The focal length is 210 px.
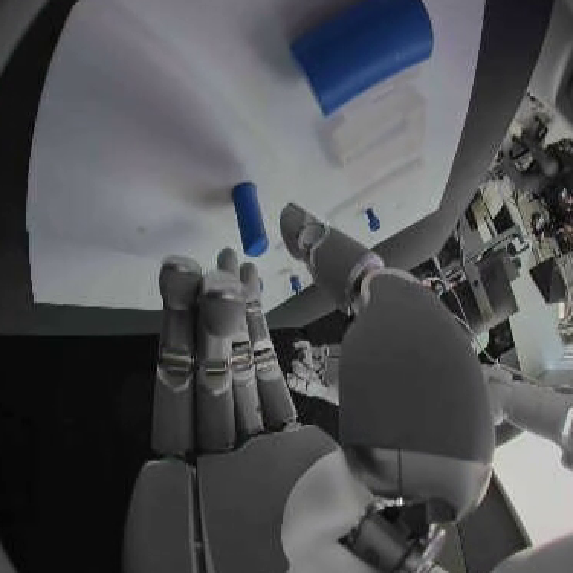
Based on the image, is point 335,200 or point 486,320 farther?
point 486,320

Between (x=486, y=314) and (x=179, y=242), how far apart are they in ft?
4.527

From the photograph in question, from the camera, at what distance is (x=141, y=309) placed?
0.748 feet

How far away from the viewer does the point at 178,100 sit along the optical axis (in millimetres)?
75

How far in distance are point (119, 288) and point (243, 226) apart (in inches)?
6.19

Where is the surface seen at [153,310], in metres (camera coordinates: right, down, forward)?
(-0.181, 0.023, 0.246)

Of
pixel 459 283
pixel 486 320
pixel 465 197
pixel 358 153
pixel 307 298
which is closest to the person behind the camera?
pixel 358 153

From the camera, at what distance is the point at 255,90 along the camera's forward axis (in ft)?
0.293

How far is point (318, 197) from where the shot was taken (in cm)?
18.3

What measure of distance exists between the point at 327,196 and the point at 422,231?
294mm

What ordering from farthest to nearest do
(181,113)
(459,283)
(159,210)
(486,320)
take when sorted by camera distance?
(459,283) > (486,320) > (159,210) > (181,113)

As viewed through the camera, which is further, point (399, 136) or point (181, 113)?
point (399, 136)

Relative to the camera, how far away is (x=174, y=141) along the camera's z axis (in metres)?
0.089

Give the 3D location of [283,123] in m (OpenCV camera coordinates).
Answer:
(-0.003, -0.080, 0.111)

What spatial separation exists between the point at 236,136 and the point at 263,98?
0.023 meters

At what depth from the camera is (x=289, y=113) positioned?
107 millimetres

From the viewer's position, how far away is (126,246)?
4.90 inches

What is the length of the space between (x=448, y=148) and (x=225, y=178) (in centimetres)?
21.9

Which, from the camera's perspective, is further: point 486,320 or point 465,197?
point 486,320

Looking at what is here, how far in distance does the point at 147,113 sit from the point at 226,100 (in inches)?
1.53

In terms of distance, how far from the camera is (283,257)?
0.848 ft

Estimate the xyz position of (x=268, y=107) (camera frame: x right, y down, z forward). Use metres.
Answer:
(-0.011, -0.080, 0.100)

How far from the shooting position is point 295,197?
0.173m
